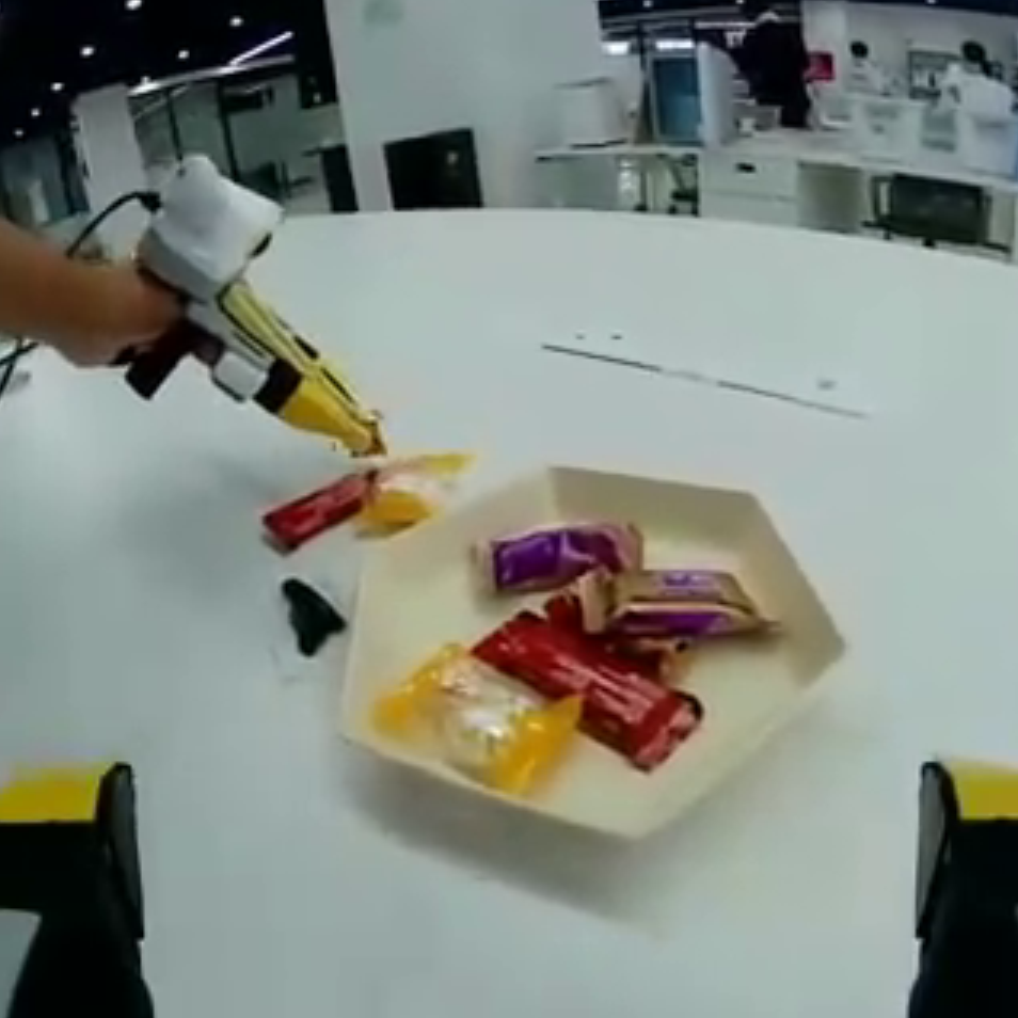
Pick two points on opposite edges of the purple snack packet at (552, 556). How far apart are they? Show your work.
Real span ≈ 7.6 cm
Edges: (483, 571), (637, 540)
Span in the image = √((637 − 483)² + (571 − 540)²) = 157 px
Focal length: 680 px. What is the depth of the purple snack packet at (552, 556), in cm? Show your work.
Distance = focal length × real span / span in the image = 680 × 7.6 / 157 = 32.9 cm
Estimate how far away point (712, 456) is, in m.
0.43
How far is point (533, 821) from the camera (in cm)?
22.6
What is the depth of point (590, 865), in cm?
20.6
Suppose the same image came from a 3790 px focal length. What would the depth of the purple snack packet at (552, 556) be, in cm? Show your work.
Distance = focal length × real span / span in the image = 3790 × 7.6 / 157 = 183.5 cm
